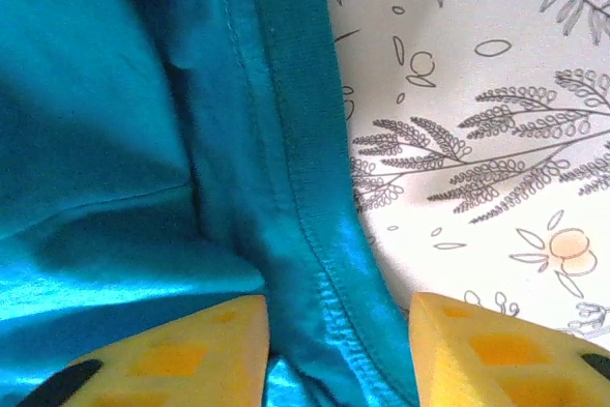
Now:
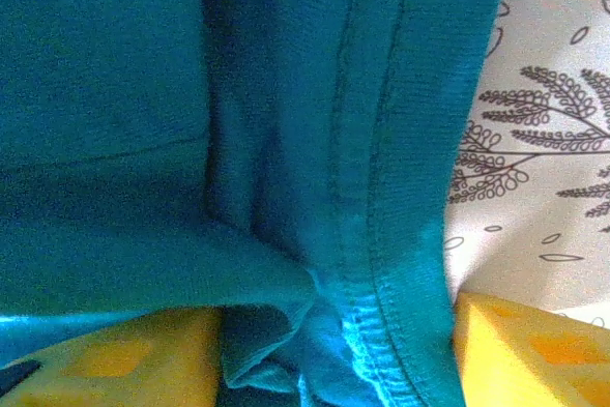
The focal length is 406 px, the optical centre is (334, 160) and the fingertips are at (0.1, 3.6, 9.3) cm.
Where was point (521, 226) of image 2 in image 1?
[411, 224]
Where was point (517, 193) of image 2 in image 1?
[399, 201]
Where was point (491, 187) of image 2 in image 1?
[381, 199]
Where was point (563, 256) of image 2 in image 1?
[451, 244]
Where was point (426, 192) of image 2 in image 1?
[335, 199]
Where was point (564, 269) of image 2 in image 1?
[456, 255]
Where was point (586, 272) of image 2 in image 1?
[473, 256]
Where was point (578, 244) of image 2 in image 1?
[457, 234]
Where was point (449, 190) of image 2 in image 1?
[354, 203]
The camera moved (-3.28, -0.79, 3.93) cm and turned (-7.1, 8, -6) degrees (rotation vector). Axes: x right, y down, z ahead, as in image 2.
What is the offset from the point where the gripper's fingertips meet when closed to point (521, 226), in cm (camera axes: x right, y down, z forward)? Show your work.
Match in image 1: (411, 224)
Lens distortion: small
Corrected for the turn = (411, 224) rotated by (7.1, -8, 6) degrees = (349, 177)
Disparity in x = 349 - 521 = -172 px
Pixels from centre = 349 - 334 = 15 px
Depth = (focal length · move right - pixels from centre · move ahead) / disparity = (406 · (-3.28) - 15 · 3.93) / (-172) = (-1331.68 - 58.95) / (-172) = -1390.63 / (-172) = 8.1 cm
Right of the camera = (x - centre x) · depth / focal length = (521 - 334) · 8.1 / 406 = 3.7 cm
Down from the camera = (y - centre y) · depth / focal length = (226 - 160) · 8.1 / 406 = 1.3 cm
Offset = (right, down, depth) - fingertips = (3.7, 1.3, 8.1) - (0.1, 3.6, 9.3) = (3.6, -2.3, -1.2) cm
Between the fingers? no
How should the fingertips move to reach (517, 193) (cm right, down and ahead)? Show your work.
Match in image 1: (399, 201)
Lens distortion: small
Corrected for the turn = (399, 201) rotated by (7.1, -8, 6) degrees = (340, 154)
Disparity in x = 340 - 517 = -177 px
Pixels from centre = 340 - 334 = 6 px
Depth = (focal length · move right - pixels from centre · move ahead) / disparity = (406 · (-3.28) - 6 · 3.93) / (-177) = (-1331.68 - 23.58) / (-177) = -1355.26 / (-177) = 7.7 cm
Right of the camera = (x - centre x) · depth / focal length = (517 - 334) · 7.7 / 406 = 3.5 cm
Down from the camera = (y - centre y) · depth / focal length = (193 - 160) · 7.7 / 406 = 0.6 cm
Offset = (right, down, depth) - fingertips = (3.5, 0.6, 7.7) - (0.1, 3.6, 9.3) = (3.4, -3.0, -1.6) cm
Between the fingers? no
